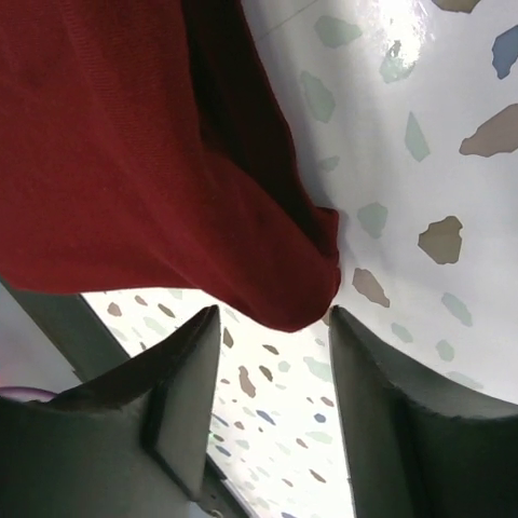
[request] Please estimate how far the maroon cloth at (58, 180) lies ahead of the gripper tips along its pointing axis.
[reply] Roughly 0.067m ahead of the tips.
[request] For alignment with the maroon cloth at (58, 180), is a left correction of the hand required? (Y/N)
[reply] Y
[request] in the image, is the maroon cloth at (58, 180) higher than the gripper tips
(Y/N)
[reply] Y.
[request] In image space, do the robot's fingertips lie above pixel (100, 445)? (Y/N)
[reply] Y.
